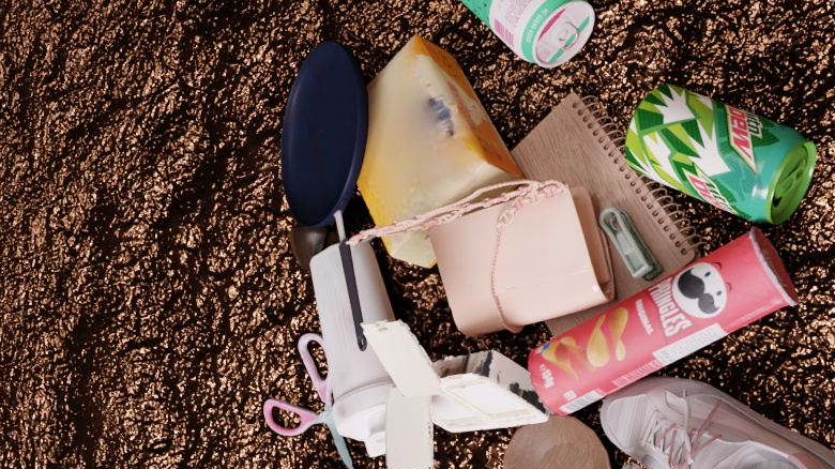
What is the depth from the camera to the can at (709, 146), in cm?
84.0
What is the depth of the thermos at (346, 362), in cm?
103.6
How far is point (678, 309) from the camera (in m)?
0.817
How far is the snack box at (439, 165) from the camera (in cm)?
101.0
